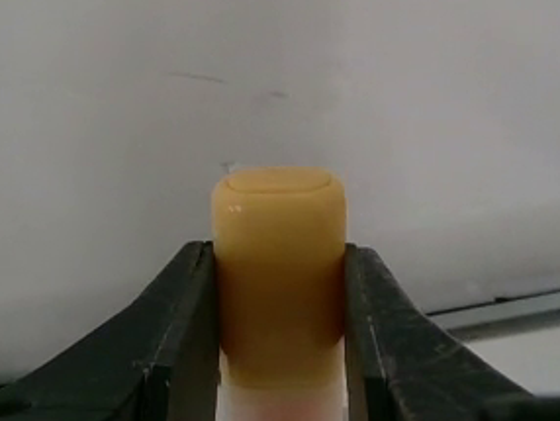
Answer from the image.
Question: Identify whichever of the surface at (161, 316) and the surface at (316, 210) lies farther from the camera.
(A) the surface at (316, 210)
(B) the surface at (161, 316)
Answer: A

Question: The surface at (161, 316) to the surface at (400, 230), how far?
(A) 27.6 cm
(B) 39.7 cm
(C) 57.2 cm
Answer: A

Question: How far off is the surface at (316, 210) from the surface at (206, 173)?
(A) 18.6 cm
(B) 10.8 cm
Answer: A

Question: Let me know the depth of the surface at (474, 304).
(A) 100.4 cm
(B) 215.1 cm
(C) 46.8 cm
(D) 21.8 cm
Answer: C

Question: the depth at the surface at (106, 165)?
(A) 14.0 cm
(B) 64.8 cm
(C) 30.1 cm
(D) 139.6 cm
Answer: C

Question: Check which of the surface at (206, 173) and the surface at (400, 230) is farther from the camera.
(A) the surface at (400, 230)
(B) the surface at (206, 173)
Answer: A

Question: How far from the camera would you say the surface at (508, 161) is?
(A) 32.2 cm
(B) 21.5 cm
Answer: A

